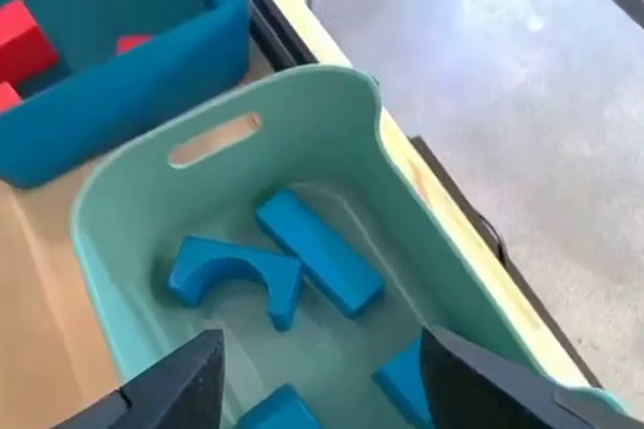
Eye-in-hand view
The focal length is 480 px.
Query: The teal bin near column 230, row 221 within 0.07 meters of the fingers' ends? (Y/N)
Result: N
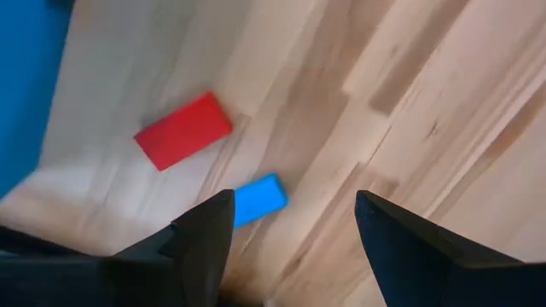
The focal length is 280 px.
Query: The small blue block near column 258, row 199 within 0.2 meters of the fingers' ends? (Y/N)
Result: Y
